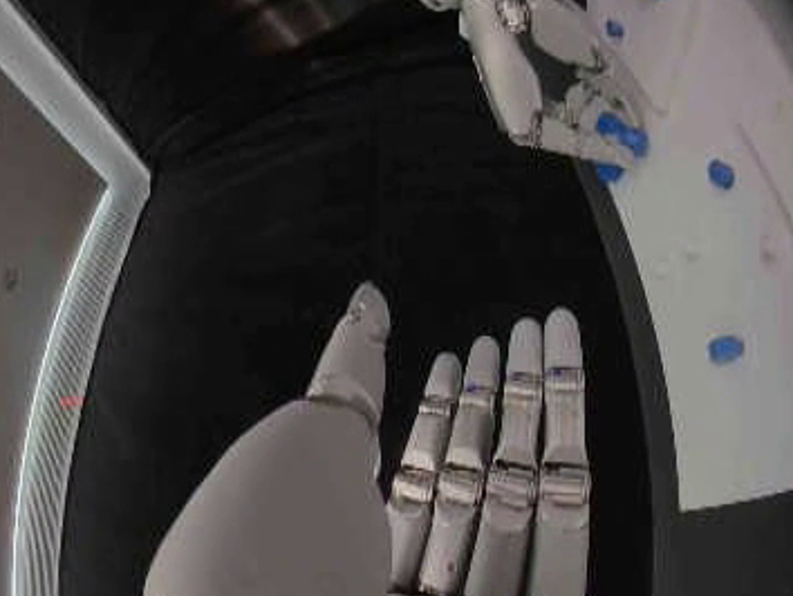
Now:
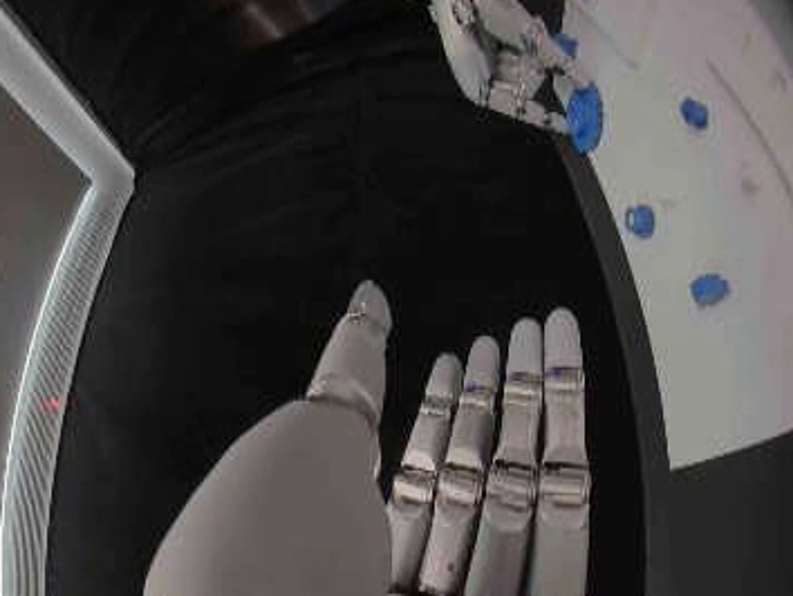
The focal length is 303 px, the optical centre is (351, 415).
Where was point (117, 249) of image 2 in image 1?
[133, 251]
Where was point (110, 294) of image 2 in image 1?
[126, 296]
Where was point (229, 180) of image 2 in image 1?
[246, 186]
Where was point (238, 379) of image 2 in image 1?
[255, 387]
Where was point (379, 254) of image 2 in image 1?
[395, 265]
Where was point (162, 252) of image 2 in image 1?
[178, 256]
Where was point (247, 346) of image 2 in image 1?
[264, 354]
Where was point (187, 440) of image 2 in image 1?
[202, 445]
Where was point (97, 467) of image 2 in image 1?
[112, 467]
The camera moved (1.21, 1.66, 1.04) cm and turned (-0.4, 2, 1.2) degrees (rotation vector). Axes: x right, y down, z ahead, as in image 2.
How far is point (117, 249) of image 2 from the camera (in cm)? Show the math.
In image 1: (133, 251)
Lens distortion: too large to triangulate
Estimated depth ≈ 123.5 cm
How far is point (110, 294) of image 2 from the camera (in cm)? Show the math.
In image 1: (126, 296)
Lens distortion: too large to triangulate
Estimated depth ≈ 114.3 cm
